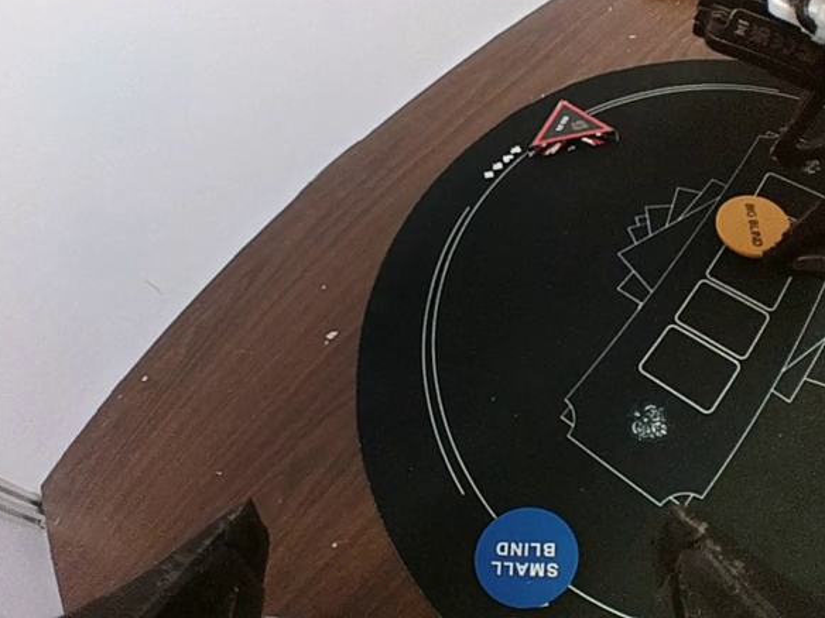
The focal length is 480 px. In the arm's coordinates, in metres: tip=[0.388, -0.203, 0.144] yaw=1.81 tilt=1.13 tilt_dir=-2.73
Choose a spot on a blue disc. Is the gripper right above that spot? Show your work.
Blue disc: at (524, 560)
Where the gripper would land: (553, 576)
Error right in the picture ≈ -0.012 m
Error up in the picture ≈ 0.008 m
Picture right, in the arm's axes = (cos(yaw), sin(yaw)) = (cos(1.81), sin(1.81)) = (-0.237, 0.972)
Picture up, in the arm's axes = (-sin(yaw), cos(yaw)) = (-0.972, -0.237)
Move = error right × picture right + error up × picture up = -0.012 × (-0.237, 0.972) + 0.008 × (-0.972, -0.237) = (-0.005, -0.014) m
Goal = tip + move = (0.388, -0.203) + (-0.005, -0.014) = (0.383, -0.217) m
Distance to move = √((-0.005)² + (-0.014)²) = 0.015 m
Lined up (within 0.02 m)? 0.015 < 0.02, so yes
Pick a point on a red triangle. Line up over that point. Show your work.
Red triangle: at (560, 130)
Where the gripper would land: (553, 576)
Error right in the picture ≈ 0.043 m
Error up in the picture ≈ 0.299 m
Picture right, in the arm's axes = (cos(yaw), sin(yaw)) = (cos(1.81), sin(1.81)) = (-0.237, 0.972)
Picture up, in the arm's axes = (-sin(yaw), cos(yaw)) = (-0.972, -0.237)
Move = error right × picture right + error up × picture up = 0.043 × (-0.237, 0.972) + 0.299 × (-0.972, -0.237) = (-0.301, -0.029) m
Goal = tip + move = (0.388, -0.203) + (-0.301, -0.029) = (0.087, -0.232) m
Distance to move = √((-0.301)² + (-0.029)²) = 0.302 m
Already lined up (within 0.02 m)? 0.302 ≥ 0.02, so no
